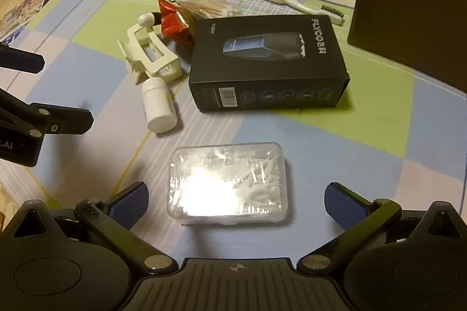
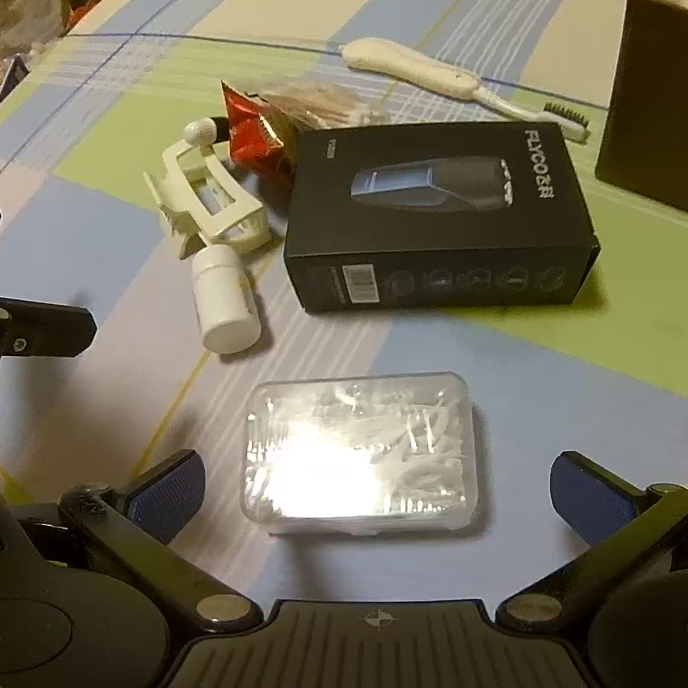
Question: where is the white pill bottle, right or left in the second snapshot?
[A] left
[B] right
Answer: A

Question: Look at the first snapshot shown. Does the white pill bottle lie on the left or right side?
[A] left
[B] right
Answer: A

